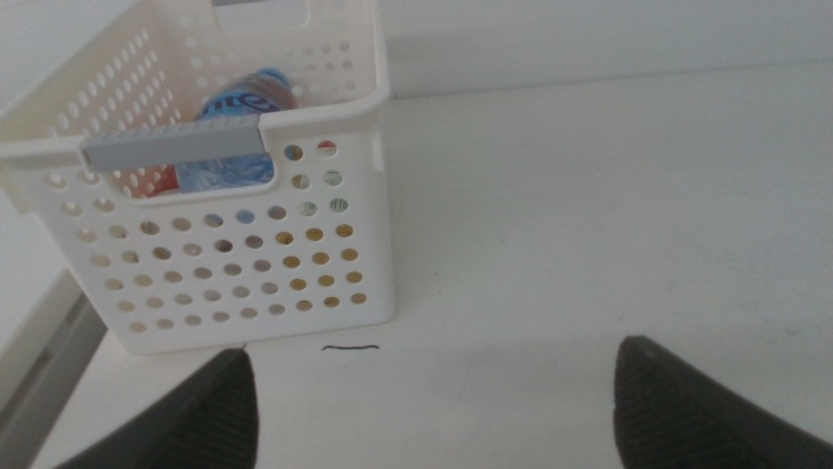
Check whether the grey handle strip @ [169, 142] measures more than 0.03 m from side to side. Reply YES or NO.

NO

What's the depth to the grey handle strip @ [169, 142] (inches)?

9.6 in

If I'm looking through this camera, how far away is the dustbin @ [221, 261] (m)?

0.301 m

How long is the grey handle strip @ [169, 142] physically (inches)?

3.0 in

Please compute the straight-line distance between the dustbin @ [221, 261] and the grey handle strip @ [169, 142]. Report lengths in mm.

77 mm

